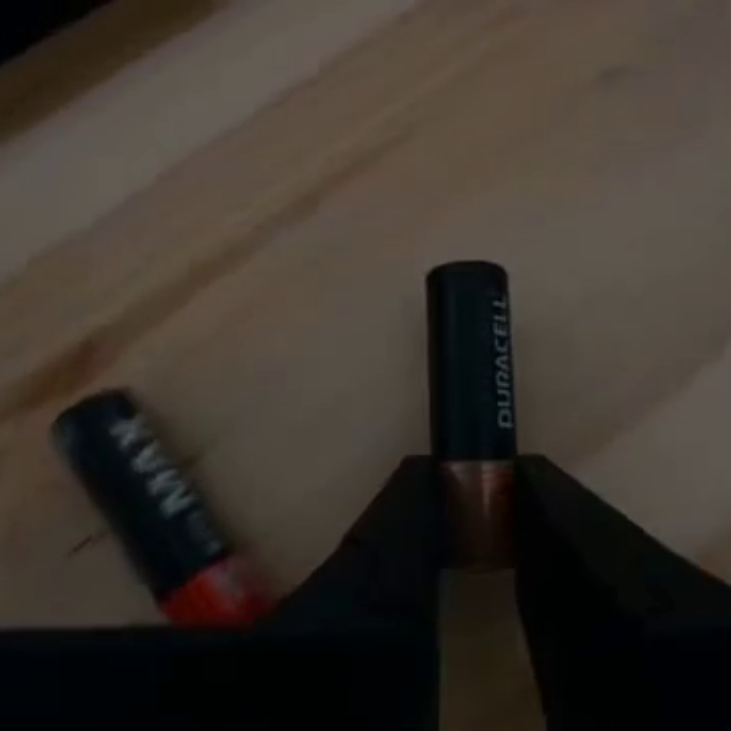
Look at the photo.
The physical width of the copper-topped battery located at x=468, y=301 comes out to 13 mm.
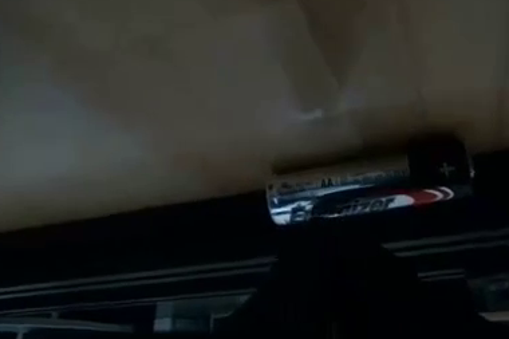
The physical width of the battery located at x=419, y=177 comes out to 12 mm.
